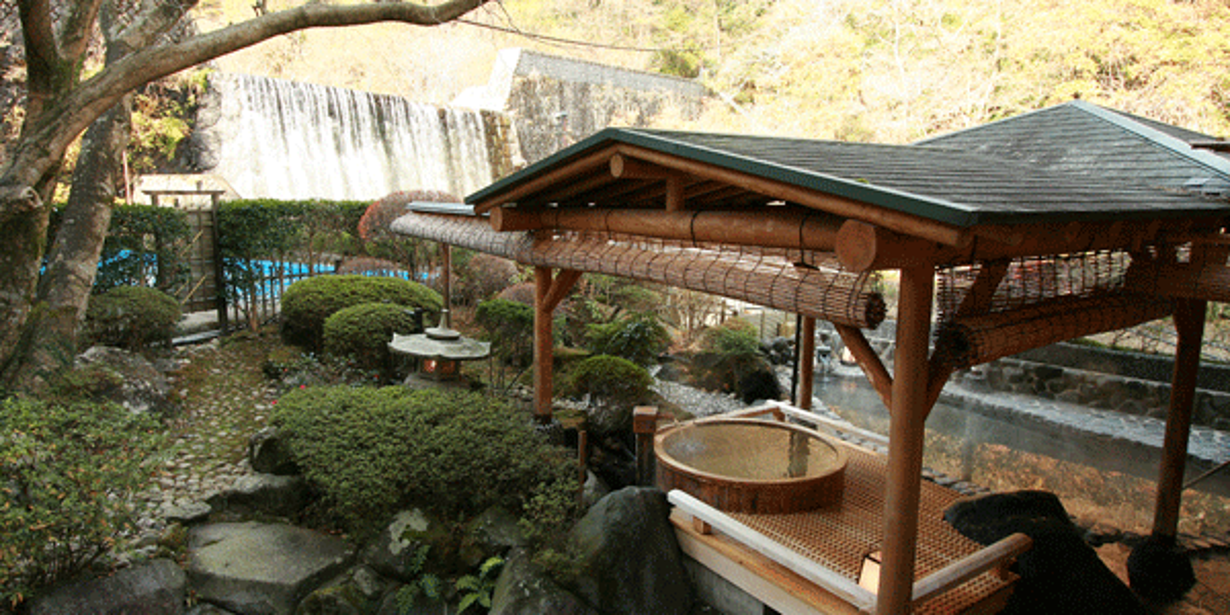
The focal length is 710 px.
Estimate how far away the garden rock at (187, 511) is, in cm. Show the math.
Edges: (162, 515), (211, 509)
Real size ≈ 36.7 cm
Size in pixels = √((211 - 162)² + (515 - 509)²) = 49 px
Distance from the camera = focal length · real size / size in pixels = 710 · 36.7 / 49 = 531.8 cm
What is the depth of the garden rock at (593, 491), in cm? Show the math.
Edges: (582, 507), (608, 486)
Real size ≈ 27.1 cm
Size in pixels = √((608 - 582)² + (507 - 486)²) = 33 px
Distance from the camera = focal length · real size / size in pixels = 710 · 27.1 / 33 = 583.1 cm
